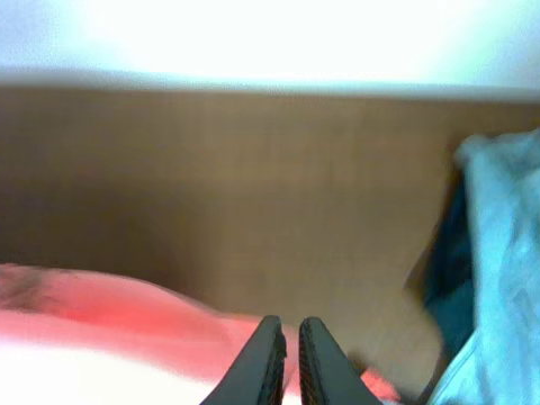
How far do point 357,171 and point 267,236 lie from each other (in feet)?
0.481

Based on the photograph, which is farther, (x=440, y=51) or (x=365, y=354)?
(x=440, y=51)

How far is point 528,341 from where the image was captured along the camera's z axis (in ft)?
1.263

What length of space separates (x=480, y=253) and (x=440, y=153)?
148 mm

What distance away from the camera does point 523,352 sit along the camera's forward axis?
381 millimetres

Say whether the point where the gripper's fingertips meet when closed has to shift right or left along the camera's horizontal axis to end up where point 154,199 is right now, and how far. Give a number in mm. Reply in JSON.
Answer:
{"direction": "left", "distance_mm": 144}

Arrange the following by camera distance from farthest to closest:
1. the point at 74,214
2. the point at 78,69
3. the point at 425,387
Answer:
the point at 78,69
the point at 74,214
the point at 425,387

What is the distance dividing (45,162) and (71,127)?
2.11 inches

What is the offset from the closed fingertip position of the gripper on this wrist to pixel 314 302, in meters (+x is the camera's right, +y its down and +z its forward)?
(0.046, 0.080, 0.324)

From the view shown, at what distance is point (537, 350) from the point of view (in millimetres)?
380

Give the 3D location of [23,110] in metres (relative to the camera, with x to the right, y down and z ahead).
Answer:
(-0.314, -0.117, 0.479)

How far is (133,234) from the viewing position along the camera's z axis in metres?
0.435

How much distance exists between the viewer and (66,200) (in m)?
0.445

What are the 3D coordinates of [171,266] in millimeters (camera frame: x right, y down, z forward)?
(-112, 73, 426)

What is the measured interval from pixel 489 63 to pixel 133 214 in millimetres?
496

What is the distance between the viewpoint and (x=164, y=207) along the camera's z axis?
44.7cm

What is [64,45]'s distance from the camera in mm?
437

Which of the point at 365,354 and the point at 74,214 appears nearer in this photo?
the point at 365,354

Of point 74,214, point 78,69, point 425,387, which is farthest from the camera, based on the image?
point 78,69

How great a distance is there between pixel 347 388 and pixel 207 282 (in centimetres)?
37.8

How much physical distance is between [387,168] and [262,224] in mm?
182

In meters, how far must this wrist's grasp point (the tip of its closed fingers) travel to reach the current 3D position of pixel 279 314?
0.331

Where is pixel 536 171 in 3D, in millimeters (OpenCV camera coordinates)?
(320, -37, 418)

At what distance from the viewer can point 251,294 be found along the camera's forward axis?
41.9 cm

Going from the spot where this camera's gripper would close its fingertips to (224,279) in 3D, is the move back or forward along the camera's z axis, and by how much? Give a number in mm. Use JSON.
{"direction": "forward", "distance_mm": 328}

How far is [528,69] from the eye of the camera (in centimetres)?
47.5

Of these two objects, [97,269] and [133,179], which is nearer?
[97,269]
